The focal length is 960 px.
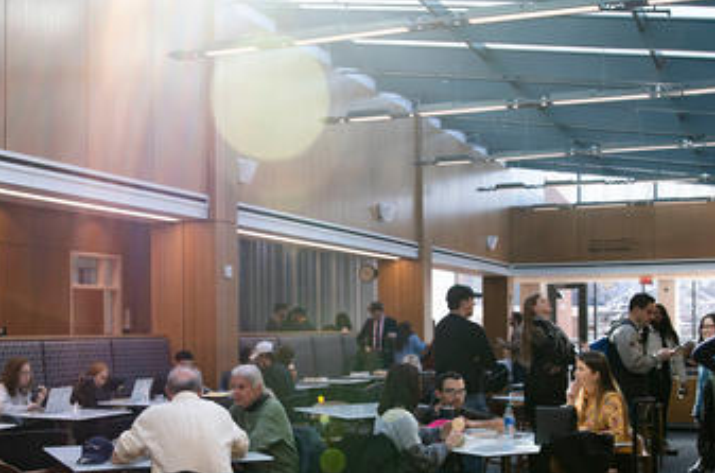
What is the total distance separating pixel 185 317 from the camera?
1139cm

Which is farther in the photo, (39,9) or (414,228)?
(414,228)

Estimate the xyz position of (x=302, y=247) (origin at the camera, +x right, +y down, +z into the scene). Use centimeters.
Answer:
(-92, 19, 1579)

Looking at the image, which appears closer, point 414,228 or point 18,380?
point 18,380

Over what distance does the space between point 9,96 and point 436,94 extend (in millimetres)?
9860

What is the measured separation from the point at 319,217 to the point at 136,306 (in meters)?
3.07

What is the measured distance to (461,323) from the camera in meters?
8.53

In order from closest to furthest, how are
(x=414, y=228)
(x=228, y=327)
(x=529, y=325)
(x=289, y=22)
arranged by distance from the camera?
(x=529, y=325)
(x=228, y=327)
(x=289, y=22)
(x=414, y=228)

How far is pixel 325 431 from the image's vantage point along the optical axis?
7956mm

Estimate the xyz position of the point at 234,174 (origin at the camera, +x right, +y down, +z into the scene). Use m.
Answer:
(-1.57, -0.76, 12.19)

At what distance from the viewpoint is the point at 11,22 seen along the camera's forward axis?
8.95m

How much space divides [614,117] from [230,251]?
8337 mm

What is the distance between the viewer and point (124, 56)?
34.5ft

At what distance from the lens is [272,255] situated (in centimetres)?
1578

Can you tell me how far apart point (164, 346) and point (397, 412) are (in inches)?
246

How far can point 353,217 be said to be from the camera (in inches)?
619

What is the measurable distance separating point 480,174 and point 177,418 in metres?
17.8

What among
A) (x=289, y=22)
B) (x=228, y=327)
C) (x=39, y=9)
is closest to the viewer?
(x=39, y=9)

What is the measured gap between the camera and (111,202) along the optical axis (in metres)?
10.0

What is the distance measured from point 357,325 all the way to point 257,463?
1303cm

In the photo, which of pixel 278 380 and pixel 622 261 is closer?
pixel 278 380

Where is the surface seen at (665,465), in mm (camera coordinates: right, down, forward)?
(3391, 2538, 10520)

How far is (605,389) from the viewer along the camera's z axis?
6.03 metres
